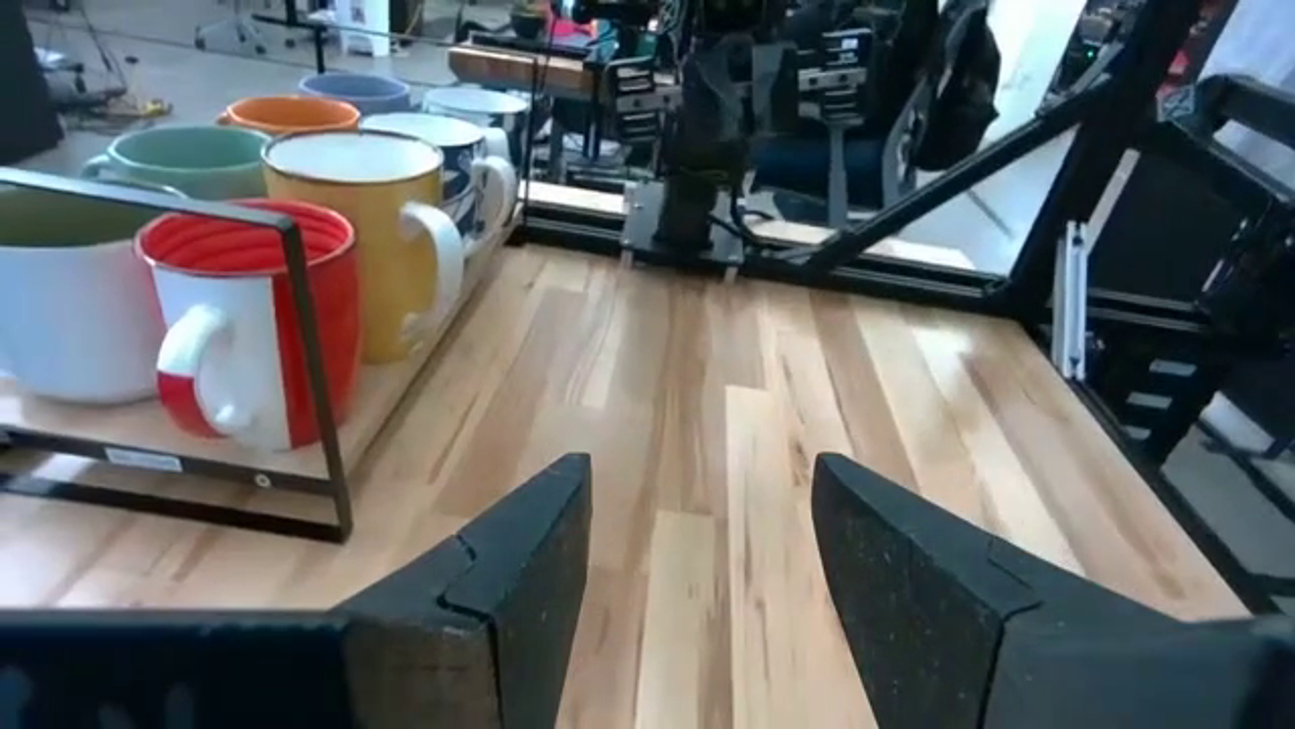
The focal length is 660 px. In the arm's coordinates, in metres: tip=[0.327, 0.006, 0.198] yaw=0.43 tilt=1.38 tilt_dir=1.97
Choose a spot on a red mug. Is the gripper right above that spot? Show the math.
Red mug: pixel (251, 325)
Going straight down, the gripper lands: below the picture
Error right in the picture: about -0.170 m
Error up in the picture: about 0.159 m
Picture right, in the arm's axes = (cos(yaw), sin(yaw)) = (cos(0.43), sin(0.43)) = (0.909, 0.417)
Picture up, in the arm's axes = (-sin(yaw), cos(yaw)) = (-0.417, 0.909)
Move = error right * picture right + error up * picture up = -0.170 * (0.909, 0.417) + 0.159 * (-0.417, 0.909) = (-0.221, 0.074) m
Target = tip + move = (0.327, 0.006) + (-0.221, 0.074) = (0.106, 0.080) m
Distance to move = sqrt((-0.221)^2 + 0.074^2) = 0.233 m
Lined up (within 0.02 m)? 0.233 >= 0.02, so no
